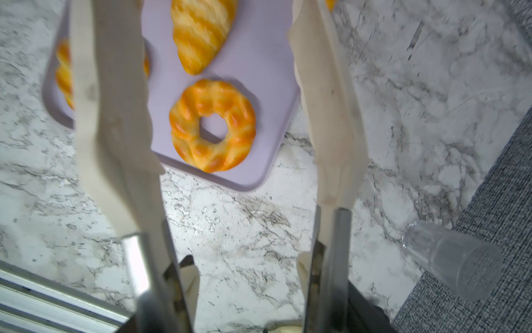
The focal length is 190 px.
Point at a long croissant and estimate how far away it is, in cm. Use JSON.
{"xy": [201, 32], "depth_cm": 19.8}
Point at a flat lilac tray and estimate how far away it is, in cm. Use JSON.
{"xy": [259, 52], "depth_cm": 24.4}
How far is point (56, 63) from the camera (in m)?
0.206
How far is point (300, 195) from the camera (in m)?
0.287
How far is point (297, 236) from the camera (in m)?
0.295
